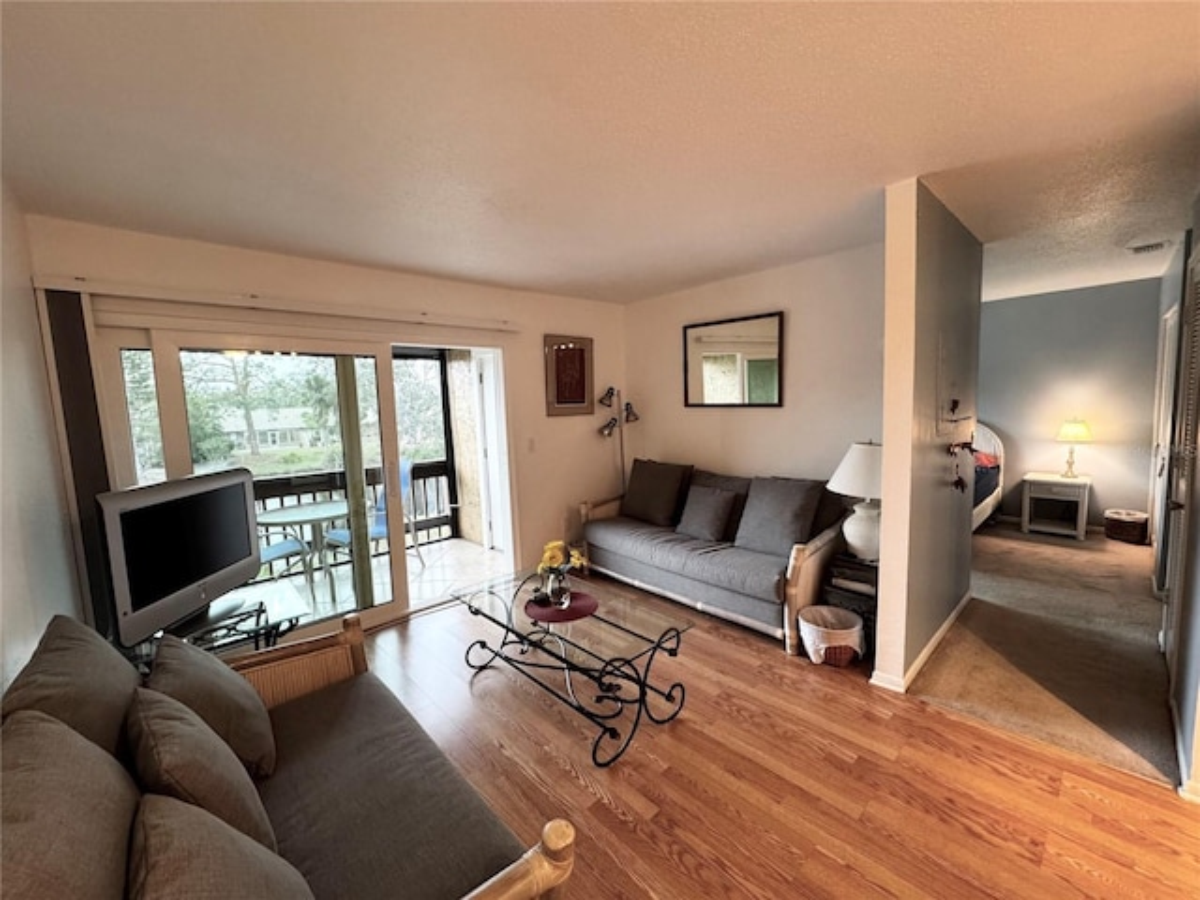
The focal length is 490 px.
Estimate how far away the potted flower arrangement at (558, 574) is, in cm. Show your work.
Edge pixels: (562, 540), (541, 603)
Actual size: about 34.9 cm
Size in pixels = sqrt((562 - 541)^2 + (603 - 540)^2) = 66 px
Depth = focal length * actual size / size in pixels = 490 * 34.9 / 66 = 259.1 cm
